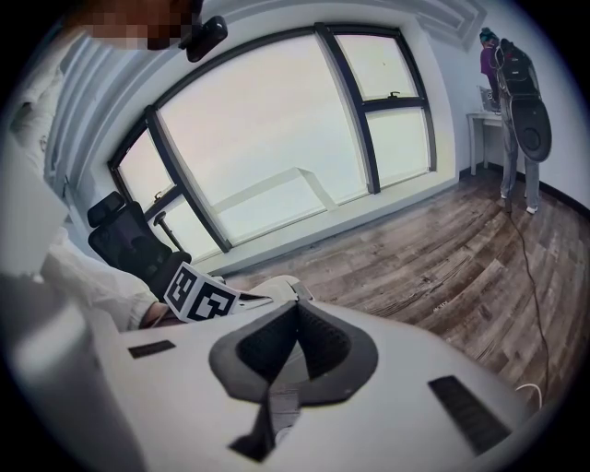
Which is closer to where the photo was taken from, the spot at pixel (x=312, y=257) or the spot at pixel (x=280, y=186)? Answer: spot at pixel (x=312, y=257)
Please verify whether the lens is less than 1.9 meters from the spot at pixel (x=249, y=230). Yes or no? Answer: yes
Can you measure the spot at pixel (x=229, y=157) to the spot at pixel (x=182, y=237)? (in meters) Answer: 1.09
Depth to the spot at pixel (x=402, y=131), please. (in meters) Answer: 1.03
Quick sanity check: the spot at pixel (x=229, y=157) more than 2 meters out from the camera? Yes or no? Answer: no
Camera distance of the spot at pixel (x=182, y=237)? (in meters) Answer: 1.37
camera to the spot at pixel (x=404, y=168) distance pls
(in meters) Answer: 1.22
